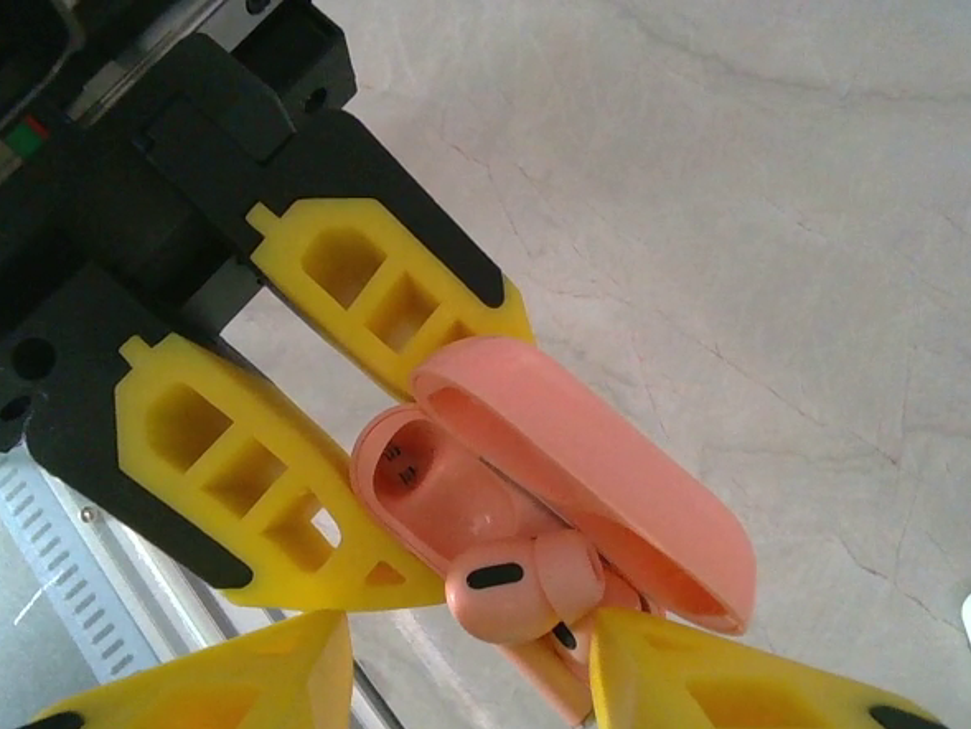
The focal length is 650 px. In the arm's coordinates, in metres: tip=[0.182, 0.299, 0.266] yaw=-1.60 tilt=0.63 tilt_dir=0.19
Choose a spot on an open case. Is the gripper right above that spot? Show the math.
Open case: at (599, 454)
Where the gripper would land: (469, 642)
Offset right in the image ≈ 0.019 m
Offset up in the image ≈ 0.027 m
Image right, in the arm's axes = (cos(yaw), sin(yaw)) = (cos(-1.60), sin(-1.60)) = (-0.029, -1.000)
Image up, in the arm's axes = (-sin(yaw), cos(yaw)) = (1.000, -0.029)
Move = offset right · image right + offset up · image up = 0.019 · (-0.029, -1.000) + 0.027 · (1.000, -0.029) = (0.026, -0.020) m
Target = tip + move = (0.182, 0.299) + (0.026, -0.020) = (0.208, 0.279) m
Distance to move = √(0.026² + (-0.020)²) = 0.033 m
Lined up (within 0.02 m)? 0.033 ≥ 0.02, so no
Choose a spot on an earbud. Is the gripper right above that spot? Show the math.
Earbud: at (516, 591)
Where the gripper would land: (469, 642)
Offset right in the image ≈ 0.008 m
Offset up in the image ≈ 0.008 m
Image right, in the arm's axes = (cos(yaw), sin(yaw)) = (cos(-1.60), sin(-1.60)) = (-0.029, -1.000)
Image up, in the arm's axes = (-sin(yaw), cos(yaw)) = (1.000, -0.029)
Move = offset right · image right + offset up · image up = 0.008 · (-0.029, -1.000) + 0.008 · (1.000, -0.029) = (0.008, -0.008) m
Target = tip + move = (0.182, 0.299) + (0.008, -0.008) = (0.190, 0.291) m
Distance to move = √(0.008² + (-0.008)²) = 0.011 m
Lined up (within 0.02 m)? 0.011 < 0.02, so yes
